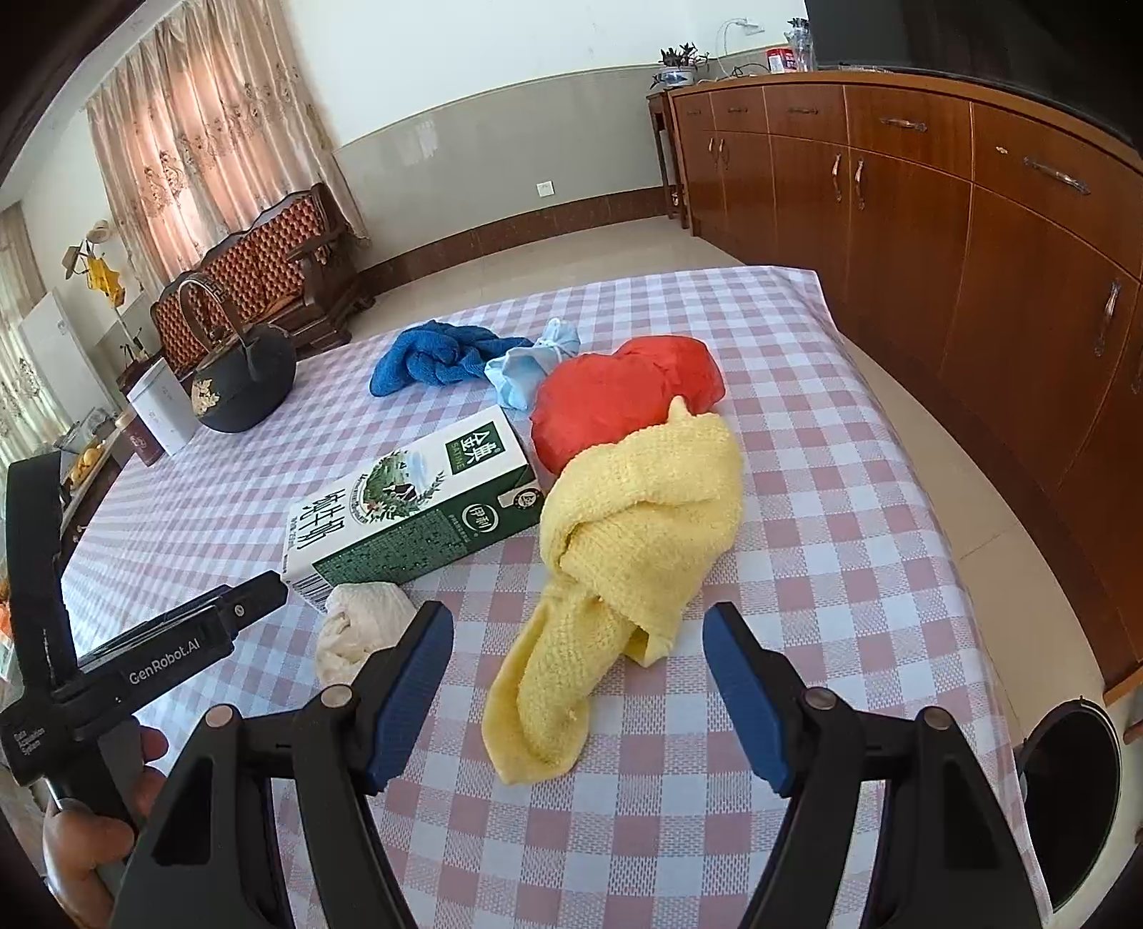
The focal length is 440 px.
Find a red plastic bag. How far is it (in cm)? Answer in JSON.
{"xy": [597, 398], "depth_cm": 17.8}
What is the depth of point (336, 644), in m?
0.14
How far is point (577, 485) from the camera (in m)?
0.14
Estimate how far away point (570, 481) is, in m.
0.14
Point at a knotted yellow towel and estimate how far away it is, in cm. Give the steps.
Location: (641, 514)
Opposite edges: (542, 558), (674, 635)
Apparent span = sqrt((674 - 542)**2 + (635 - 558)**2) = 153 px
Real span ~ 5.0 cm
Depth = focal length * real span / apparent span = 440 * 5.0 / 153 = 14.4 cm
